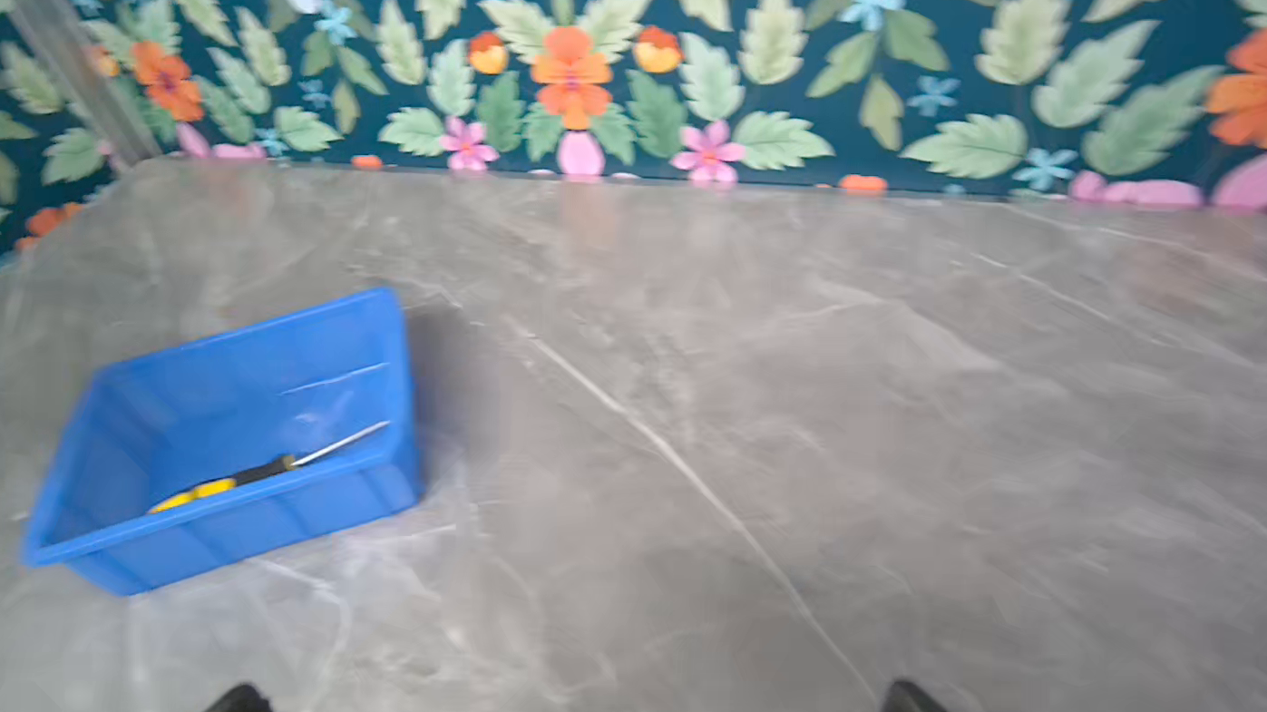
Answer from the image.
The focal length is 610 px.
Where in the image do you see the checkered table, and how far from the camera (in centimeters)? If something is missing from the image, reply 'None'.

None

Give a pixel on the bin, and its distance along the optical axis in centimeters. If something is missing from the image, reply 'None'.

(x=223, y=538), 33.3 cm

